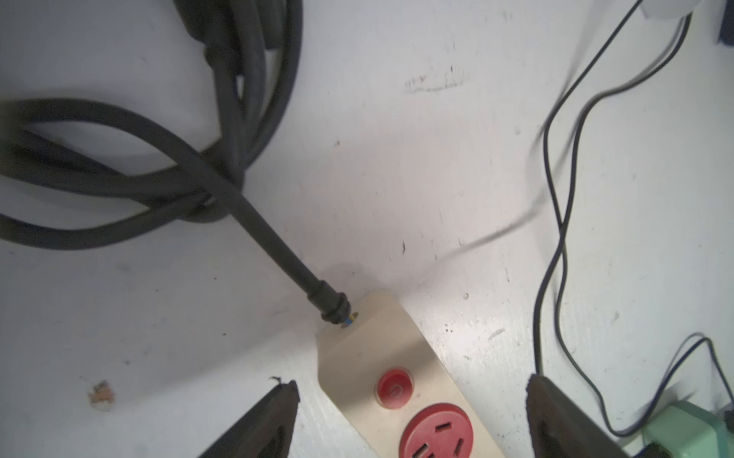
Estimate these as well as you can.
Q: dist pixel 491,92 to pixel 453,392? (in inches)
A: 6 in
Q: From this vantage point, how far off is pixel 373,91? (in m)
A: Roughly 0.13 m.
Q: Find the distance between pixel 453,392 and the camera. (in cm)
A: I'd estimate 12 cm.
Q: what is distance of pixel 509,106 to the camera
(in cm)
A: I'd estimate 15 cm.
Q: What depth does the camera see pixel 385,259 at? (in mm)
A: 139 mm from the camera.
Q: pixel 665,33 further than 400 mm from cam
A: No.
